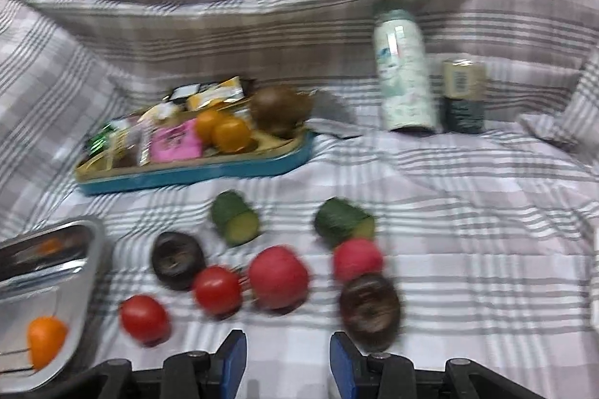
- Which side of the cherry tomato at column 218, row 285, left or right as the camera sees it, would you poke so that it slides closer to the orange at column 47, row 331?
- Right
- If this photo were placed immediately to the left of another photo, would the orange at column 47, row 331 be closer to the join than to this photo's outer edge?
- No
